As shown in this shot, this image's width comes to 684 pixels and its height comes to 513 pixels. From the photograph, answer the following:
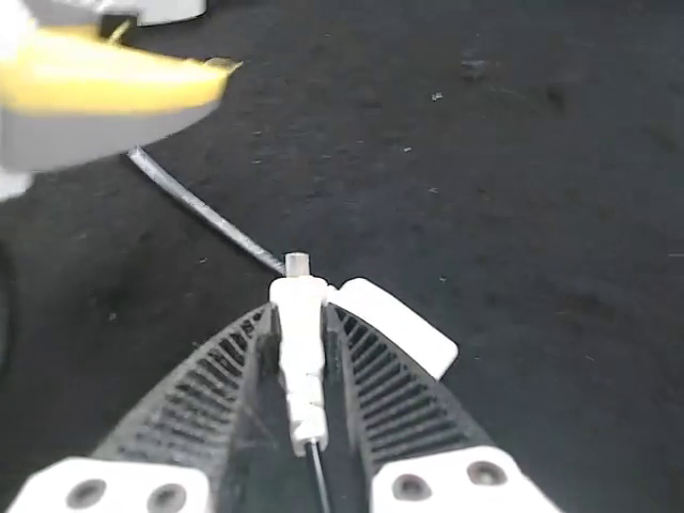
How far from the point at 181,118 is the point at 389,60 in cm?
17.0

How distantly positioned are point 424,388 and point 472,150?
6.86 inches

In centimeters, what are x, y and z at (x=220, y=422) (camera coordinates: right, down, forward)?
(-2.0, 3.1, 8.6)

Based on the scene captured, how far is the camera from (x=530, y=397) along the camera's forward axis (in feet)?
0.622

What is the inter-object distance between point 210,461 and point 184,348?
0.113 m

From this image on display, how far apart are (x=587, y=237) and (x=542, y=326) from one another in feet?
0.173

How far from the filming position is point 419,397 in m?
0.092

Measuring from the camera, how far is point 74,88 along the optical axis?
3.83 inches

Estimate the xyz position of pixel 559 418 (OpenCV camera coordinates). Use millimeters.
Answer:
(86, 65, 187)

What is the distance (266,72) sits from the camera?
0.827 feet

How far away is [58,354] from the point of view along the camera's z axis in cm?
18.0

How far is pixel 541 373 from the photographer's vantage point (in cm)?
19.5

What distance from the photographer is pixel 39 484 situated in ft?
0.231

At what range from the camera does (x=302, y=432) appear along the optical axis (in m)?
0.116

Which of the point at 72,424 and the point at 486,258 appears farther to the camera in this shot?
the point at 486,258

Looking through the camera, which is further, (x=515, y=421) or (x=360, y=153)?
(x=360, y=153)

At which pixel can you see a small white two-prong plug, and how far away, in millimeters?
(300,353), 118 millimeters
